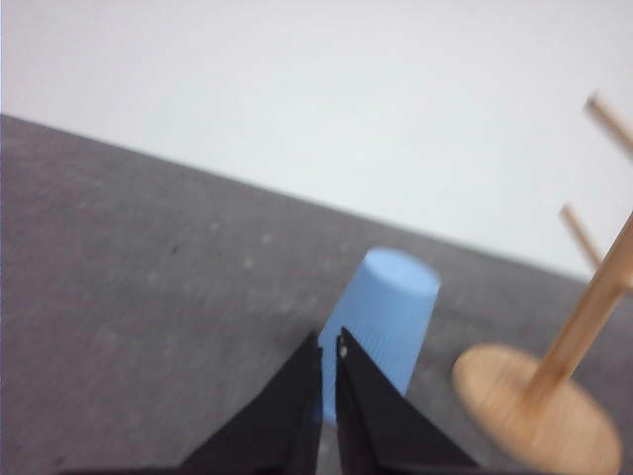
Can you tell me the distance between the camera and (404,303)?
0.988ft

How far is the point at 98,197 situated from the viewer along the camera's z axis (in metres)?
0.508

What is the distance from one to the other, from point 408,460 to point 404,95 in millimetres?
687

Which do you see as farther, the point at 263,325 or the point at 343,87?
the point at 343,87

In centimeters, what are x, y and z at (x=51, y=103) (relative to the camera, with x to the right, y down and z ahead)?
(-40.2, -19.4, 65.4)

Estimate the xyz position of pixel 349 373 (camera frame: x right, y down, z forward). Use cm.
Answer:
(0.4, 3.0, 9.9)

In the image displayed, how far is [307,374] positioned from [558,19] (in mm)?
758

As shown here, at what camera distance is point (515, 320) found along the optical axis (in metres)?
0.580

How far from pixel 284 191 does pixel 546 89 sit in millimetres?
448

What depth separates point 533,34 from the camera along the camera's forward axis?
0.679 m

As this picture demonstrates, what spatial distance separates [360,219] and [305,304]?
31.8cm

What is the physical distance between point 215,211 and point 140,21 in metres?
0.290

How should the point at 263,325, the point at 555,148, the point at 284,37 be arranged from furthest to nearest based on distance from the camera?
the point at 555,148 → the point at 284,37 → the point at 263,325

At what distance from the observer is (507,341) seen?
1.693 feet

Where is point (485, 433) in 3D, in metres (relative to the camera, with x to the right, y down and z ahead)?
(0.124, 0.157, 0.361)

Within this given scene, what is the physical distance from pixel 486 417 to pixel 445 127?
484 mm

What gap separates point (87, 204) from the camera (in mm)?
485

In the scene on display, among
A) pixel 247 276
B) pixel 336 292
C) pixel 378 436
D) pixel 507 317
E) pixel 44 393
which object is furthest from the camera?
pixel 507 317

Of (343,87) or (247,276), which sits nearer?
(247,276)

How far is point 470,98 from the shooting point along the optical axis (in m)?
0.712

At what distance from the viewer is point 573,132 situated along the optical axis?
2.466 ft

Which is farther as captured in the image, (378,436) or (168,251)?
(168,251)

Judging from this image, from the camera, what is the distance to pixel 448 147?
742 millimetres
